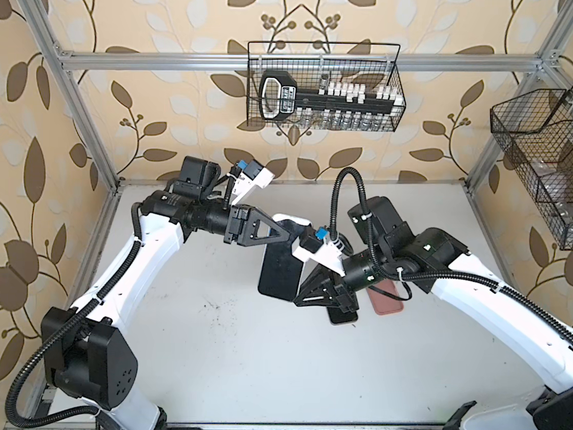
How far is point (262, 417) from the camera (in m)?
0.80
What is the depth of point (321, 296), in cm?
67.2
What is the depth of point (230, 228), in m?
0.62
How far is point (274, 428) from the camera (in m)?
0.78
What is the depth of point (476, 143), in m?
1.14
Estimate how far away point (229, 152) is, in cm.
117.7
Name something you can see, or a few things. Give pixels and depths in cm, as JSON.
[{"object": "side wire basket", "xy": [550, 139], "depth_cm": 87.9}]
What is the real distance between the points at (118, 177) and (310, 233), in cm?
90.2
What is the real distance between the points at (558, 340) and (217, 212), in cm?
49.6
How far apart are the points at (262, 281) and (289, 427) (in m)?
0.35
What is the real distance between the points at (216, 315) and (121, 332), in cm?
49.0
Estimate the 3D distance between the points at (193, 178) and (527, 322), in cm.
50.8
